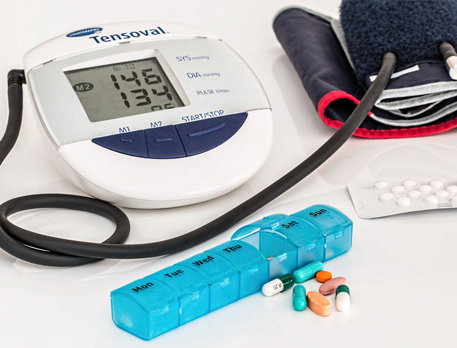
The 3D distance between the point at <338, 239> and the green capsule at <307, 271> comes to 3.1 cm.
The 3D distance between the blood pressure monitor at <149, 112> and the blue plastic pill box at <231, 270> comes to 15.2 cm.
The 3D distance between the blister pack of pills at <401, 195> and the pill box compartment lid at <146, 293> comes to 20.0 cm.
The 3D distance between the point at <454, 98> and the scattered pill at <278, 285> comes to 24.7 cm.
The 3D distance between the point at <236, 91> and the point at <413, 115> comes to 13.2 cm.
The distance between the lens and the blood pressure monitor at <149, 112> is 63.9 cm.
